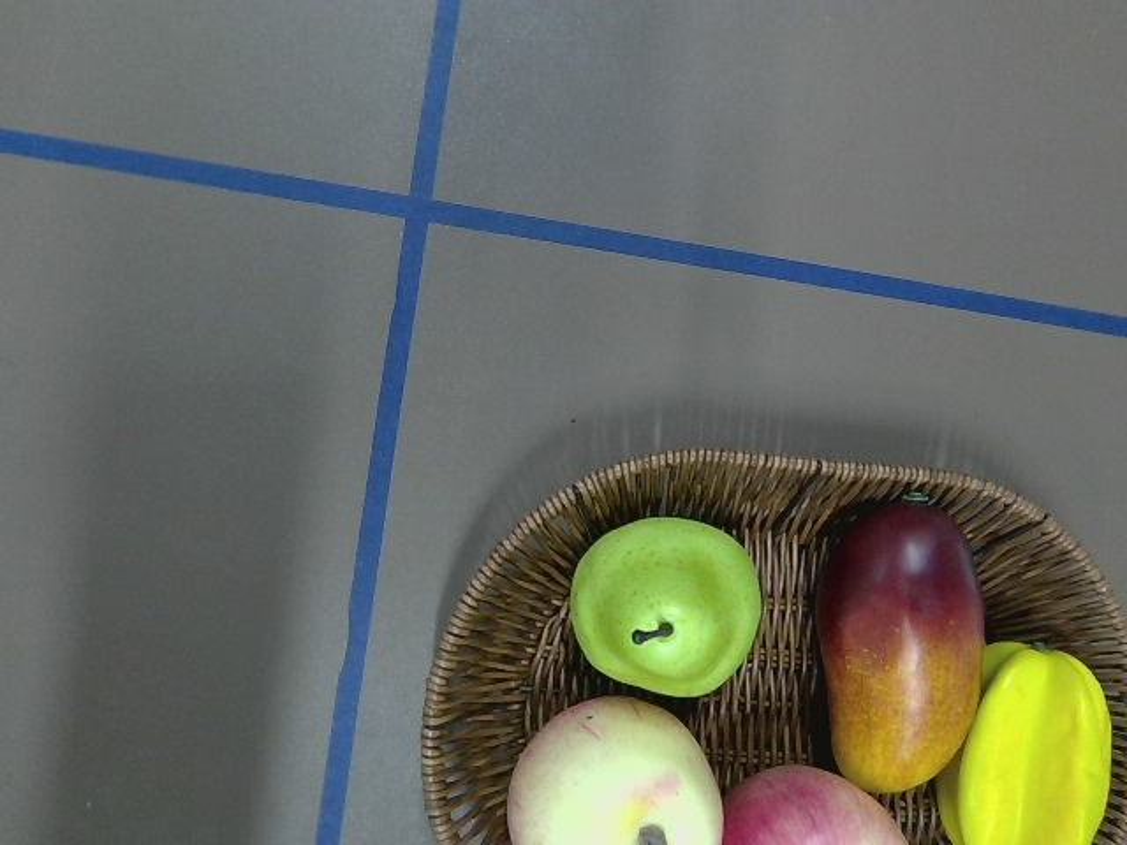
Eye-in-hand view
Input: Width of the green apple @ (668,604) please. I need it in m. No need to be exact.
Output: 0.07m
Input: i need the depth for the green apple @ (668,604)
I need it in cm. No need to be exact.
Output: 28cm
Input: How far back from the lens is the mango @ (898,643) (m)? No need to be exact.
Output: 0.32m
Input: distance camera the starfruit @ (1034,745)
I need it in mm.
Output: 328mm
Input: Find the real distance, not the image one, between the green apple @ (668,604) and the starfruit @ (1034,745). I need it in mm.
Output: 173mm
